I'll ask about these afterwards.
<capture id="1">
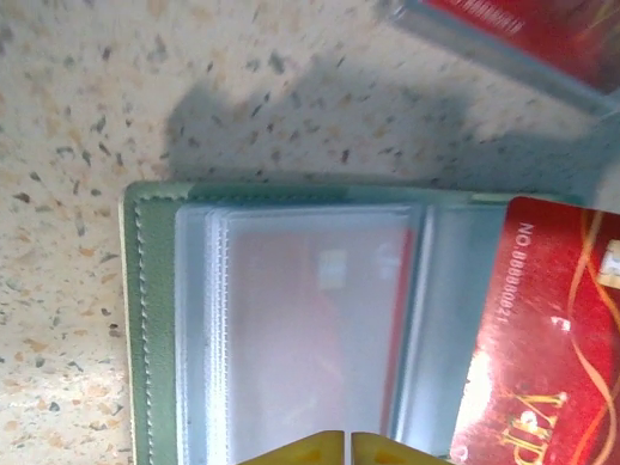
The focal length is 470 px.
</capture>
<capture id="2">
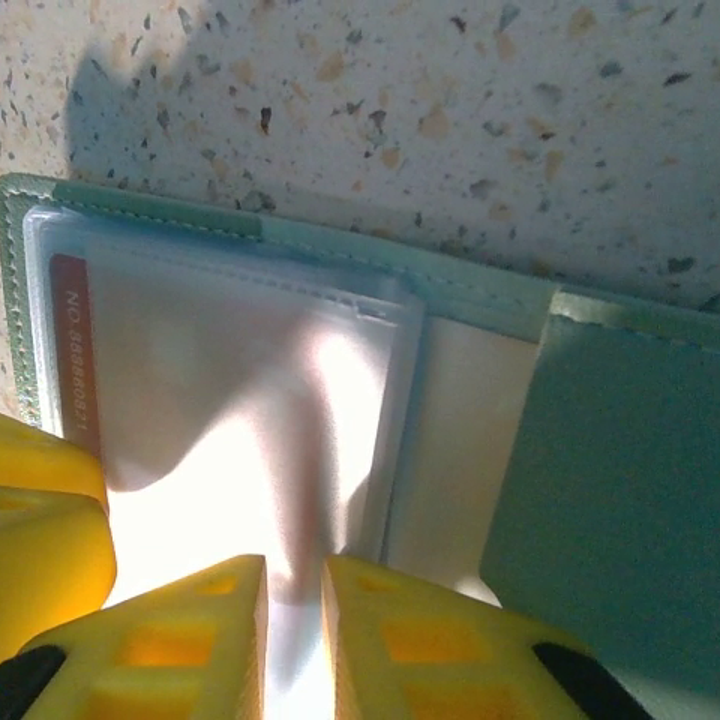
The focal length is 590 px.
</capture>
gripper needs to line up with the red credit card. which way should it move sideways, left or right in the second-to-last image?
right
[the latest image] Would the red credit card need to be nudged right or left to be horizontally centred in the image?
right
